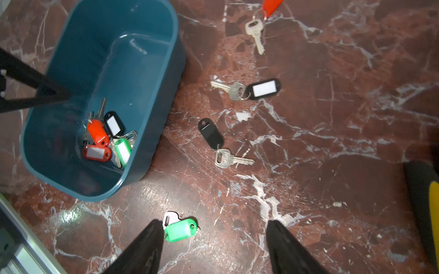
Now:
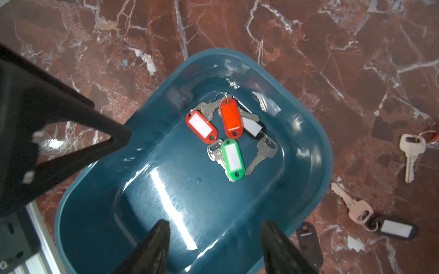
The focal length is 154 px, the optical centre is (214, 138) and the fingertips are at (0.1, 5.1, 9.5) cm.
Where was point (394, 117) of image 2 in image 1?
[236, 16]
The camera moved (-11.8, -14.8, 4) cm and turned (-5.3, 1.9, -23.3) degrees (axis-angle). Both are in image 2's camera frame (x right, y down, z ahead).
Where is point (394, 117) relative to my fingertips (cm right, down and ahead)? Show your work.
Same point in image 1: (236, 16)
Lens distortion: small
Corrected for the turn = (236, 16) rotated by (5.3, -1.9, 23.3) degrees = (285, 12)
Parallax in x = 285 - 394 = -109 px
Pixels from centre = 285 - 214 = 71 px
Depth = (focal length × move right - pixels from centre × move ahead) / parallax = (154 × (-11.8) - 71 × 4) / (-109) = (-1817.2 - 284) / (-109) = -2101.2 / (-109) = 19.3 cm
Right of the camera ≈ 22.6 cm
Down from the camera ≈ -2.4 cm
From the fingertips = (right, down, depth) - fingertips = (22.6, -2.4, 19.3) - (0.1, 5.1, 9.5) = (22.5, -7.5, 9.8) cm
Would closing now pinch that exact spot? no
